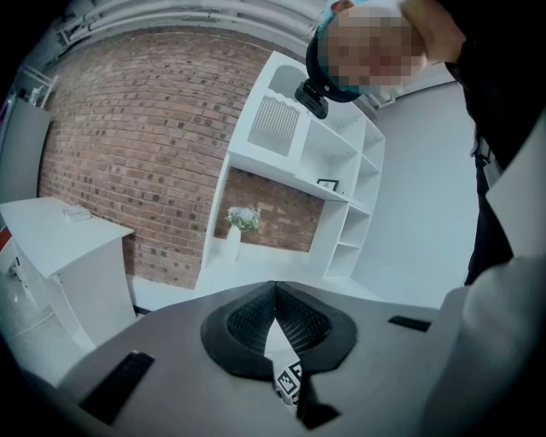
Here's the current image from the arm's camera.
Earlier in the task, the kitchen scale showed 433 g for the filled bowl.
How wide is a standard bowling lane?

A standard bowling lane is about 1.05 metres wide.

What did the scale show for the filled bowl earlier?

433 g

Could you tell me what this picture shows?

A wide-angle view of a room with a brick wall, white shelving holding a vase of flowers, a white desk, and a person in dark clothing leaning in from the upper right.

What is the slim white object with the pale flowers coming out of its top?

A vase

Please tell me the depth of the vase at (233, 246) as seen from the camera. I need it in cm.

63.2 centimeters

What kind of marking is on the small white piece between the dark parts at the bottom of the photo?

It has a black-and-white, blocky square marker printed on it.

